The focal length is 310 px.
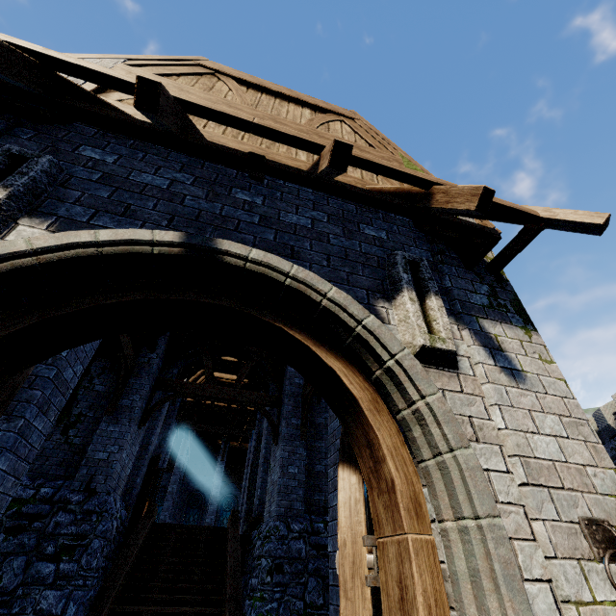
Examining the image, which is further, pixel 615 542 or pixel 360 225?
pixel 360 225

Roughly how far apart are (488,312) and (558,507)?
67.5 inches

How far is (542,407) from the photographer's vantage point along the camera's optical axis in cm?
252

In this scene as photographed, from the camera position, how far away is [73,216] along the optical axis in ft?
7.99

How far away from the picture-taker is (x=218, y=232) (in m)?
2.80

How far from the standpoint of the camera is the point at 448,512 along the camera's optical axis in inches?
68.1

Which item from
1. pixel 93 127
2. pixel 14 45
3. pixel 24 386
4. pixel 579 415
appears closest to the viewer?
pixel 14 45

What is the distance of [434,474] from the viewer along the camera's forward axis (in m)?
1.86

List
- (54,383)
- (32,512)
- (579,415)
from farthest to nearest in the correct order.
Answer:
(32,512) → (54,383) → (579,415)

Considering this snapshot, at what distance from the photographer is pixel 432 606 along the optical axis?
1.56 meters

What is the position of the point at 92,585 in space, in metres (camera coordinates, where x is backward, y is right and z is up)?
(-6.88, -4.81, -6.21)

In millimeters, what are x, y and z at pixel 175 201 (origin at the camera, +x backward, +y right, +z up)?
(-2906, -1249, 1004)

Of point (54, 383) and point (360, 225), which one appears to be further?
point (54, 383)

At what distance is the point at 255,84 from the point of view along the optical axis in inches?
221

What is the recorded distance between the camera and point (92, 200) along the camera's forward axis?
2.60 metres

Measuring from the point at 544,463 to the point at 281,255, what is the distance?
2580 millimetres

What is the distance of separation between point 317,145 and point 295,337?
1.64 metres

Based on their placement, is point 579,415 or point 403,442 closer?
point 403,442

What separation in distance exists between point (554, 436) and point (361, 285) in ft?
6.29

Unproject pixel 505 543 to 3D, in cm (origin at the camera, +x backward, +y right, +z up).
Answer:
(-155, 99, -118)

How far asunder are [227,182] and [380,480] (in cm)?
315

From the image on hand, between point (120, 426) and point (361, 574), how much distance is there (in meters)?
9.06

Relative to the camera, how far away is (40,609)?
6090 mm
